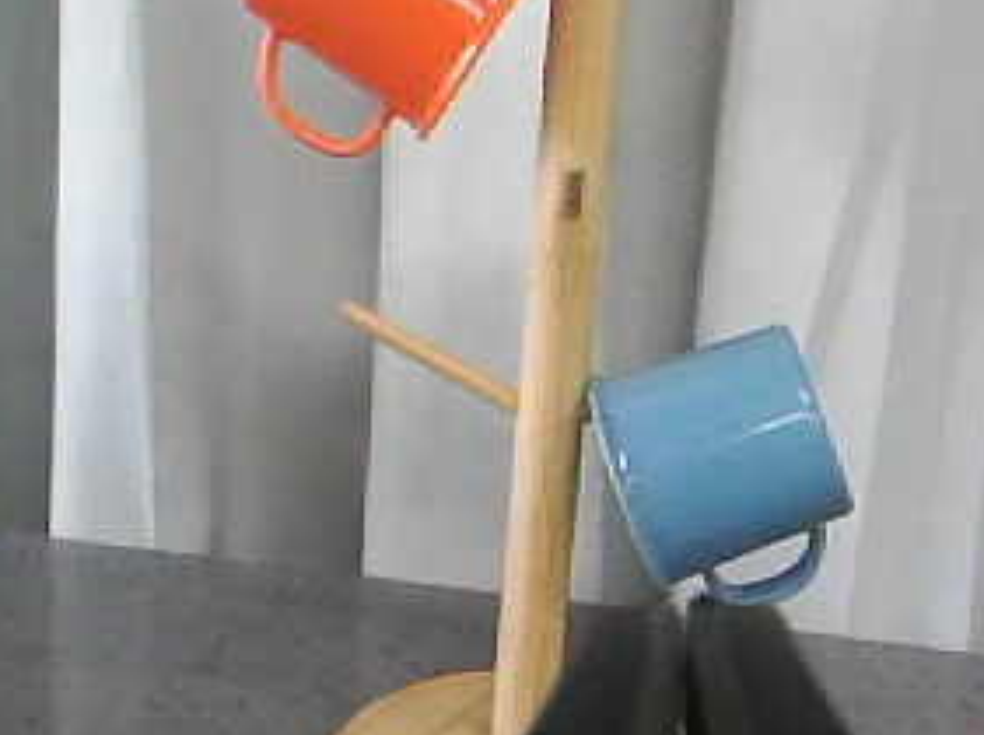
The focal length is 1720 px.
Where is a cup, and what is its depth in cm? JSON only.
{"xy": [712, 439], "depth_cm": 52.4}
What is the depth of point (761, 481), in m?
0.527
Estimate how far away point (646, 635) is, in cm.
10.7
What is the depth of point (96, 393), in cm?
72.1
